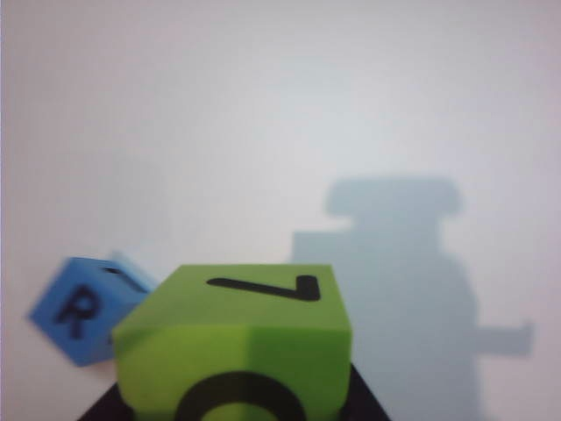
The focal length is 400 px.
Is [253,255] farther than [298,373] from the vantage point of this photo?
Yes

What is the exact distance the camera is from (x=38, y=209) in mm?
325

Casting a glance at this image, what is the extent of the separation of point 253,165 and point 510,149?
0.174 m

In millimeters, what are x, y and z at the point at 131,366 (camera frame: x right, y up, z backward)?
(-30, -30, -77)

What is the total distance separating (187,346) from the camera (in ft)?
0.244

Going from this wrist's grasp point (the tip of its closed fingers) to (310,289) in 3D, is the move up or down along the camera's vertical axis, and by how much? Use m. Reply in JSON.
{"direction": "up", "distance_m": 0.018}

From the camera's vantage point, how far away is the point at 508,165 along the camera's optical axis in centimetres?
26.1

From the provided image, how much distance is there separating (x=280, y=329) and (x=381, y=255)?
0.670 ft

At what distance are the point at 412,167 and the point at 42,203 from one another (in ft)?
0.949

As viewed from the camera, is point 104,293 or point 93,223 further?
point 93,223

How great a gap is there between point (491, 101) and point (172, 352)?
0.882 ft

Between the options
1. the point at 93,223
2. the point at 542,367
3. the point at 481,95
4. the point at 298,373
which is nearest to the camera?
the point at 298,373

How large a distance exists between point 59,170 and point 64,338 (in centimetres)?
13.9

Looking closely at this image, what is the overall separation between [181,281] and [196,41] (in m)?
0.267

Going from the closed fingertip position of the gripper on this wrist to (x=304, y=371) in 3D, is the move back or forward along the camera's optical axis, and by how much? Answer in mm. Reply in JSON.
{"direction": "back", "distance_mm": 17}

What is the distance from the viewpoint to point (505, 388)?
243mm

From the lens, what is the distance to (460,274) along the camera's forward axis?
25.7cm

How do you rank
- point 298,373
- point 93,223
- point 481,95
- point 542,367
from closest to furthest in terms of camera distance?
point 298,373, point 542,367, point 481,95, point 93,223

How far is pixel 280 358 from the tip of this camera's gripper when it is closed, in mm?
23

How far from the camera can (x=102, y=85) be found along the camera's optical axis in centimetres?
32.8

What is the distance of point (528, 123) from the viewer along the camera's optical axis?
262 millimetres

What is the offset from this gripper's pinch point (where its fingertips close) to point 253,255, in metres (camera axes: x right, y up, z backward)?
(-0.014, 0.004, -0.190)

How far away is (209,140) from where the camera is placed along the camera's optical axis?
30.4 centimetres

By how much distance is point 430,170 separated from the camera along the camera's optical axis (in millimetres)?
270

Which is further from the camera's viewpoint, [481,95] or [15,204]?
[15,204]

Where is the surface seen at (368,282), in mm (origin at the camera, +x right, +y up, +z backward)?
(56, -49, -268)

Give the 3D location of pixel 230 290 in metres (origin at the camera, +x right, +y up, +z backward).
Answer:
(-0.013, -0.019, -0.092)
